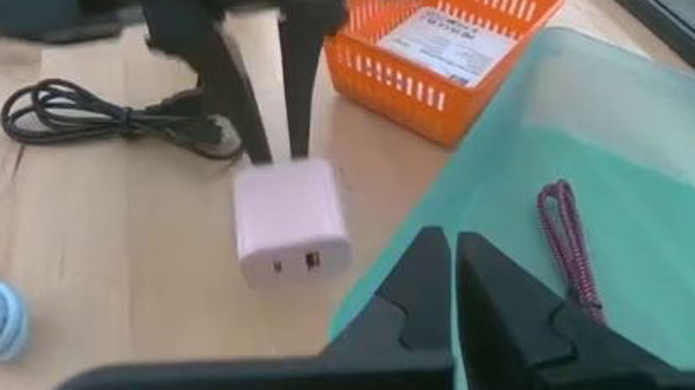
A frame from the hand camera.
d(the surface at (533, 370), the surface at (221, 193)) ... 254 mm
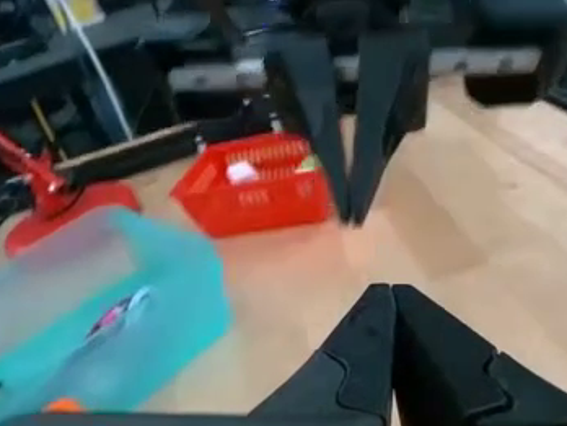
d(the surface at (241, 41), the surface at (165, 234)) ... 270 mm
